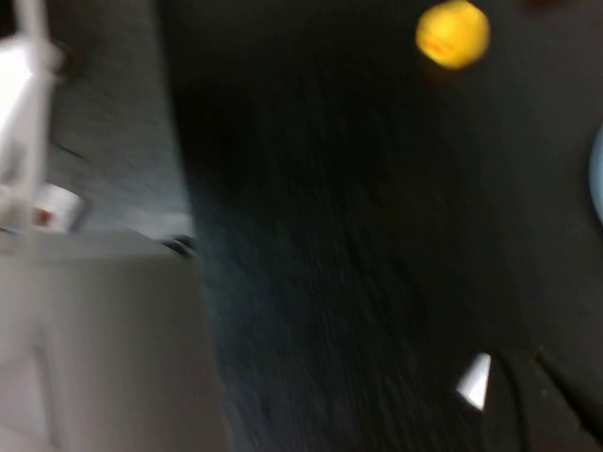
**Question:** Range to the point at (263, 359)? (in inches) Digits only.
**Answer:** 18.7

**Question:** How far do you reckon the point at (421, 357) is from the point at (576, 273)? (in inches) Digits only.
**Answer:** 5.5

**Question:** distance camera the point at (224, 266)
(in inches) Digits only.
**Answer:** 19.7

